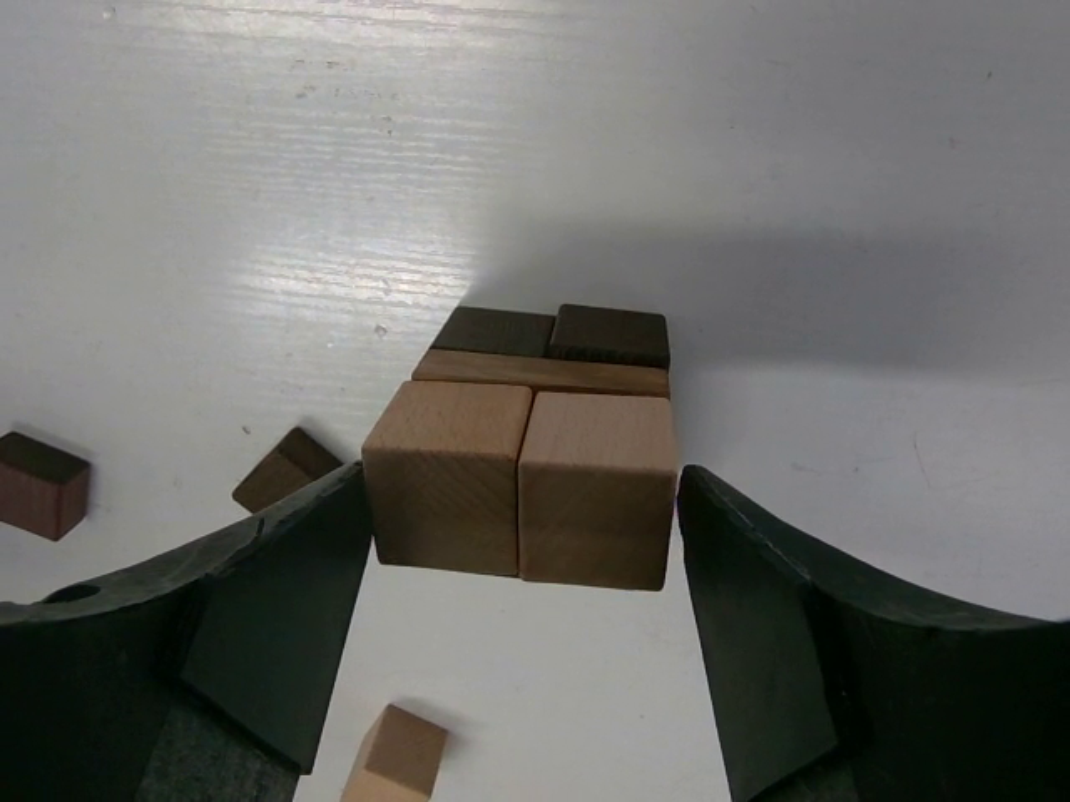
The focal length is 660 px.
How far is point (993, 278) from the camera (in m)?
0.168
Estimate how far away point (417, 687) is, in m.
0.271
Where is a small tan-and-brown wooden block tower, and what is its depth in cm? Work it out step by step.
Position in the image: (522, 458)
Edge pixels: (375, 426), (676, 454)
Span in pixels = √((676 - 375)² + (454 - 426)²) = 302 px
Physical span ≈ 6.0 cm
Depth = focal length · physical span / span in pixels = 660 · 6.0 / 302 = 13.1 cm
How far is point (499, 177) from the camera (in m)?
0.170
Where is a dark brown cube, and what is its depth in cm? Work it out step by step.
Position in the image: (42, 477)
Edge pixels: (22, 529), (54, 448)
Span in pixels = √((54 - 22)² + (529 - 448)²) = 87 px
Physical span ≈ 3.2 cm
Depth = focal length · physical span / span in pixels = 660 · 3.2 / 87 = 24.3 cm
